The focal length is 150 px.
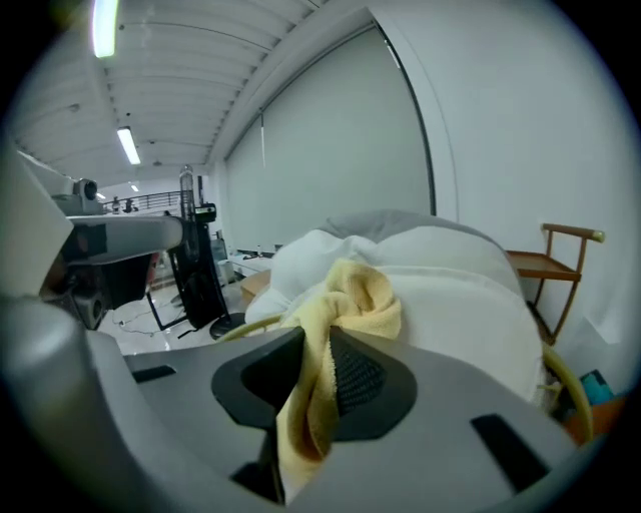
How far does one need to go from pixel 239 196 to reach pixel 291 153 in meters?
1.589

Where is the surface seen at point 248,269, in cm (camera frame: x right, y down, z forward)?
(-111.8, 25.8, 222.4)

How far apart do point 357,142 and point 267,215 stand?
1.413 m

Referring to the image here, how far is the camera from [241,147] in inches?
84.83

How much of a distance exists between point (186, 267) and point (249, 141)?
80.17 inches

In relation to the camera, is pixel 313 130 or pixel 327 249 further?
pixel 313 130

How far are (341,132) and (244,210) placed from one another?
2.044 m

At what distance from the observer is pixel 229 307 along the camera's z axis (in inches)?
65.25

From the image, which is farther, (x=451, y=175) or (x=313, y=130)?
(x=313, y=130)

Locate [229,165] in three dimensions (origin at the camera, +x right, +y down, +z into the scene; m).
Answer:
(-1.908, -1.826, 2.650)

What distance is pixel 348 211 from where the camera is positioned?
114.5 cm

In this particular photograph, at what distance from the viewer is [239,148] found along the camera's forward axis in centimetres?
221.5

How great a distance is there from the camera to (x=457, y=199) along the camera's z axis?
21.04 inches

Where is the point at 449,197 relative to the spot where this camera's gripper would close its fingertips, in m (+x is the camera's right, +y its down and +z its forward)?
(0.607, -0.308, 0.450)

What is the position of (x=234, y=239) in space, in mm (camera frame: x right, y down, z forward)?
(-1866, -273, 3034)

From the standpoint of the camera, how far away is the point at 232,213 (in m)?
2.851

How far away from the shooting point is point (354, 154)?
0.989 metres

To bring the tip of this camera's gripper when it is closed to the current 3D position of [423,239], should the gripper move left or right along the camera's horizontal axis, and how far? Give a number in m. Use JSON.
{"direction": "right", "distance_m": 0.155}

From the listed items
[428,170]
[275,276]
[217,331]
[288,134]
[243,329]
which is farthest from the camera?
[288,134]

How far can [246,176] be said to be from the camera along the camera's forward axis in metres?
2.162

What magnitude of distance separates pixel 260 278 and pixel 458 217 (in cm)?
131.0

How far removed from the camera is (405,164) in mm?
786

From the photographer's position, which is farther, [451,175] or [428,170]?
[428,170]

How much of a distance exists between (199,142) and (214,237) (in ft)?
7.092

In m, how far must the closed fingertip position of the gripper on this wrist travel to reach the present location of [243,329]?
0.107

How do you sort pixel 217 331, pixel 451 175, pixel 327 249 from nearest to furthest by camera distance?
pixel 327 249 → pixel 451 175 → pixel 217 331

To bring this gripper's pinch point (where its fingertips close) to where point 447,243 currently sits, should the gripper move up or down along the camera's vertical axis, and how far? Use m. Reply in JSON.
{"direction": "up", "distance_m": 0.064}
